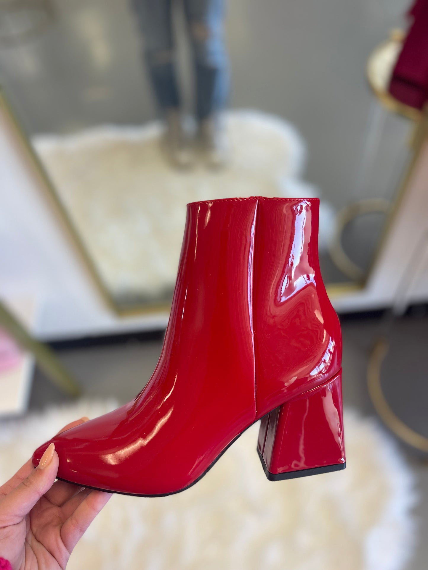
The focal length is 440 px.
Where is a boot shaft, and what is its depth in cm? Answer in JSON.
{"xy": [256, 296], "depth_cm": 32.3}
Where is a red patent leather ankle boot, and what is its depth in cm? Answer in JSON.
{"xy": [229, 361], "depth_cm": 32.2}
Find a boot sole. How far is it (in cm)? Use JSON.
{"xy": [205, 472], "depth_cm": 33.5}
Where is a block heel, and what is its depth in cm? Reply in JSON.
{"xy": [304, 434], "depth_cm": 34.2}
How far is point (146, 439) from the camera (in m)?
0.321
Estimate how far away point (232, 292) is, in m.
0.316
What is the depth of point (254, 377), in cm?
32.8
